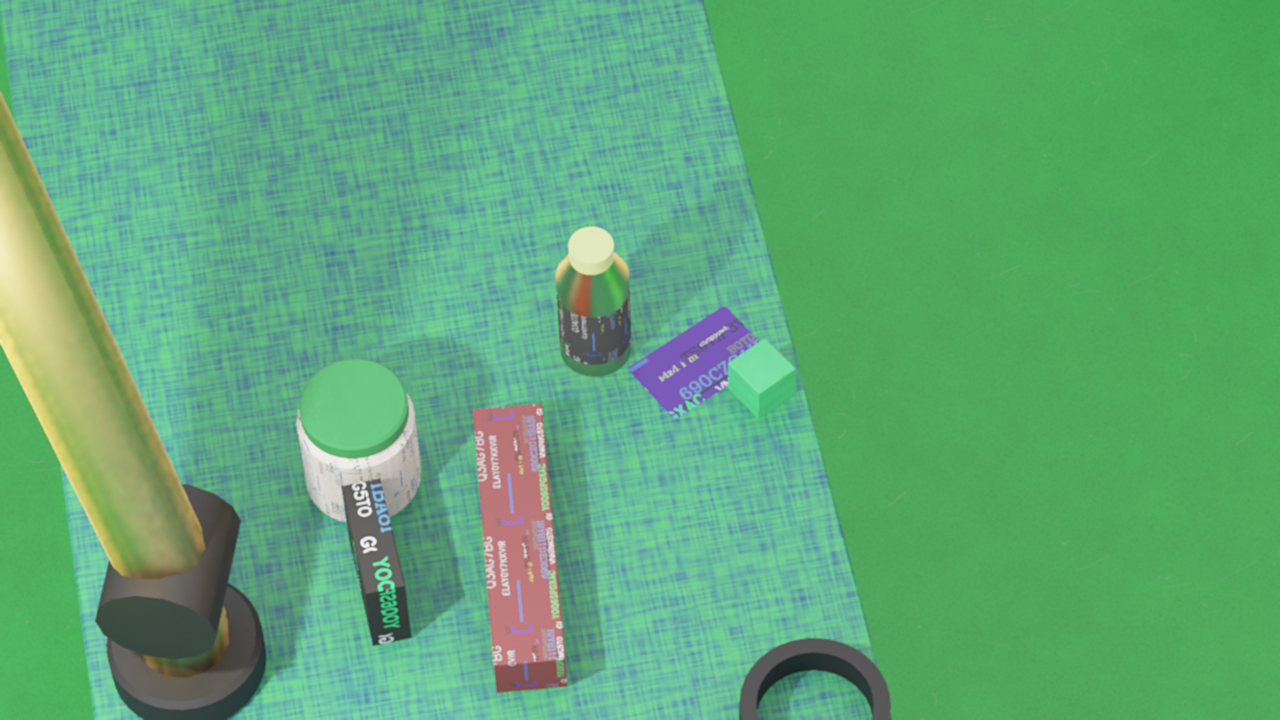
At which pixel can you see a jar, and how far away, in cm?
[358,434], 258.9 cm

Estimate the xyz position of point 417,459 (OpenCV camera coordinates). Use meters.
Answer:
(-0.149, 0.067, 2.652)

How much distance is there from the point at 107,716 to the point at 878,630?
97.4 cm

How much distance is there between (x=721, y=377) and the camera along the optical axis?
2723 mm

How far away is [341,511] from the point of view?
8.683ft

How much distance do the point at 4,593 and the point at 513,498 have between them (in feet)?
3.037

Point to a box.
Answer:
(376,562)

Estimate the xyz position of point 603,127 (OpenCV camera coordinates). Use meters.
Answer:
(-0.026, -0.168, 2.846)

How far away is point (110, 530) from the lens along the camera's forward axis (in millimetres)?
2414

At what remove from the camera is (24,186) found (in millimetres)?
2157

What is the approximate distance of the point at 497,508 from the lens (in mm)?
2624

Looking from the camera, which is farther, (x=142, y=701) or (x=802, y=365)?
(x=802, y=365)

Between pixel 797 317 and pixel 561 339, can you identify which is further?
pixel 797 317

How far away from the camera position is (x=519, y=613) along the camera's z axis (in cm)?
257.8

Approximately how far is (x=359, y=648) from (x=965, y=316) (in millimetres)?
1094

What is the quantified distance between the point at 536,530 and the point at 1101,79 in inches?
49.86

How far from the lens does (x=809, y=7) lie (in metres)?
3.767

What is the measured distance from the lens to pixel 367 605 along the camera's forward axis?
256.5 centimetres

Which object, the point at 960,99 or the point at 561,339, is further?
the point at 960,99
